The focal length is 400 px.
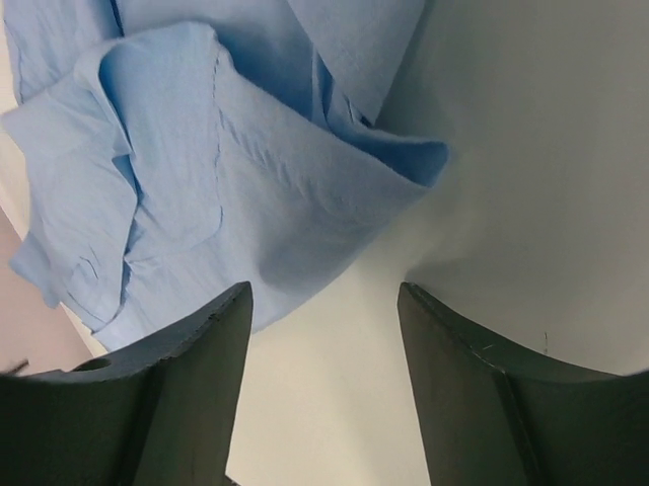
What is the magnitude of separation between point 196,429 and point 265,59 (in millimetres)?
125

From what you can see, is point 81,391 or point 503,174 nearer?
point 81,391

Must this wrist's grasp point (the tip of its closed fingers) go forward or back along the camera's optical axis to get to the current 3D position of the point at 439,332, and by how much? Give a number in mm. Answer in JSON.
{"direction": "back", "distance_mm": 50}

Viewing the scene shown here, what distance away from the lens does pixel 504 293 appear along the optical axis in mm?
133

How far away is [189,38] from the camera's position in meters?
0.16

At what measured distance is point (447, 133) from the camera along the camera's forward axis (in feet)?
0.40

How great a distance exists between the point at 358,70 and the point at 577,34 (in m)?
0.06

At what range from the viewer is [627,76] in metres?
0.09

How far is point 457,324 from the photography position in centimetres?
10.1

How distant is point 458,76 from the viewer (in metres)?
0.11

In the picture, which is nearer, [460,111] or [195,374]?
[195,374]

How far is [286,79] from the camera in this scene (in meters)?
0.15

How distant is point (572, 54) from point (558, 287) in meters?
0.07

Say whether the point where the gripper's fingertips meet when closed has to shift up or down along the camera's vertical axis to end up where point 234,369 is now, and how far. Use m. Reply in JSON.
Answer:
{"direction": "down", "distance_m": 0.024}

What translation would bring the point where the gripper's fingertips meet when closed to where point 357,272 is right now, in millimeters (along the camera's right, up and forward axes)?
(14, 2, 29)

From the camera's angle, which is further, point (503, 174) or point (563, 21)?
point (503, 174)

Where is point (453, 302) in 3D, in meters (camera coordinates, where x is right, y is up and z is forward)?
(0.047, -0.024, 0.150)

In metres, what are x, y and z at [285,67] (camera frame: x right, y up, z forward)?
(-0.016, 0.062, 0.145)

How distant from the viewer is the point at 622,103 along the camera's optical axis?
0.315 ft

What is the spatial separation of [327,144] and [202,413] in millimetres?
88

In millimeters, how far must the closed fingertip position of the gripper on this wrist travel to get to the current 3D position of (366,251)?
28

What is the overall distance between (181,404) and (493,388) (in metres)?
0.06

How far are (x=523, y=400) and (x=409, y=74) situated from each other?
9.9 centimetres

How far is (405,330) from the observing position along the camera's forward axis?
146 mm

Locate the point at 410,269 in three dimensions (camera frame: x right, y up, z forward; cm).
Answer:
(3.2, -1.2, 15.7)

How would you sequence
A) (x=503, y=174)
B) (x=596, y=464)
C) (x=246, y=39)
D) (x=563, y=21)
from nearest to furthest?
(x=596, y=464)
(x=563, y=21)
(x=503, y=174)
(x=246, y=39)

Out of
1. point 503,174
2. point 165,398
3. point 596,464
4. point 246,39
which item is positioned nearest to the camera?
point 596,464
